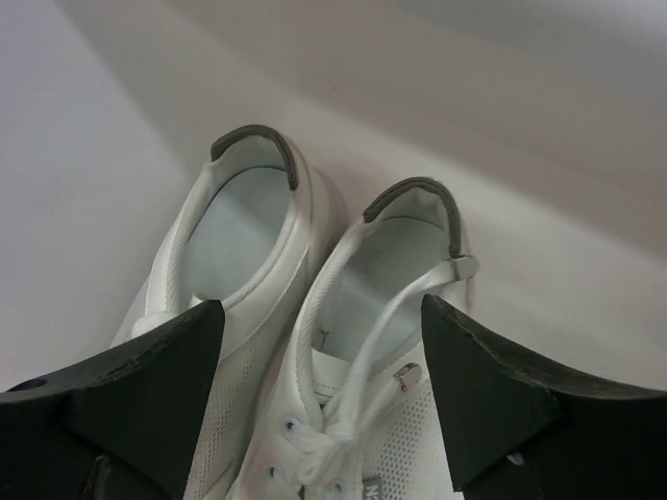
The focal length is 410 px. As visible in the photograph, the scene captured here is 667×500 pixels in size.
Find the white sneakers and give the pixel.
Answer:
(250,234)

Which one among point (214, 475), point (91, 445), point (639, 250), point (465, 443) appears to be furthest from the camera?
point (639, 250)

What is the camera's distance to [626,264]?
24.6 centimetres

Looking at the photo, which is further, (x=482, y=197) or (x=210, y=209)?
(x=482, y=197)

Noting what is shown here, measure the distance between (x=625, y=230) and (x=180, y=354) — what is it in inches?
10.32

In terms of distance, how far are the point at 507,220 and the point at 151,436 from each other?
0.773 ft

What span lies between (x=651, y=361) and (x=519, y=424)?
0.221m

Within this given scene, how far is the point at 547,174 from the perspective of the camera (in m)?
0.259

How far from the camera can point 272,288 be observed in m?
0.174

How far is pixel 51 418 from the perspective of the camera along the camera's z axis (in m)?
0.060

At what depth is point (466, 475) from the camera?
99mm

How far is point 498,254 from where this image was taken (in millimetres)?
258

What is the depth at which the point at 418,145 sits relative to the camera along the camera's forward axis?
0.914 feet

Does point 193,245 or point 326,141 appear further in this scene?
point 326,141

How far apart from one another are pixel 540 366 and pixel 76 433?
8.6 cm

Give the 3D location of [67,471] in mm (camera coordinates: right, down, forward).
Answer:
(-43, 35, 65)

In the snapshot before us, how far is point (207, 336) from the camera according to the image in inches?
5.18

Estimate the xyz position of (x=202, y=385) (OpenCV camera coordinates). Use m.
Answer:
(-0.041, 0.041, 0.126)
